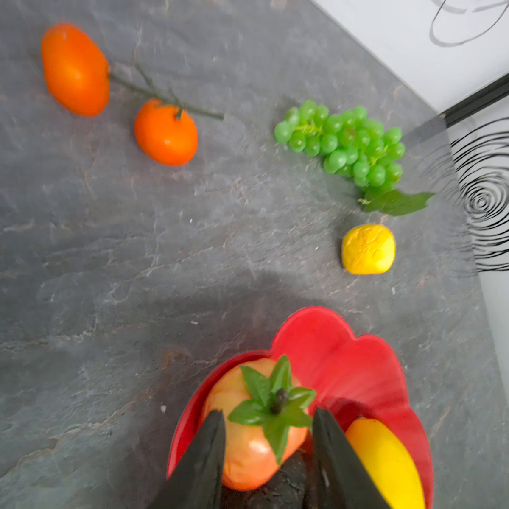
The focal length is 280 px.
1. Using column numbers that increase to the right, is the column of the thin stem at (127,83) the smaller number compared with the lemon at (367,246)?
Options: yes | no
yes
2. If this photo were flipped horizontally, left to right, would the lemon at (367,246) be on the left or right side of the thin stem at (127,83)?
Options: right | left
left
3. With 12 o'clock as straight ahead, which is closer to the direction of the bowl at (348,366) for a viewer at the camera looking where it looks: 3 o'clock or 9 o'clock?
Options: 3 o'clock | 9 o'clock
3 o'clock
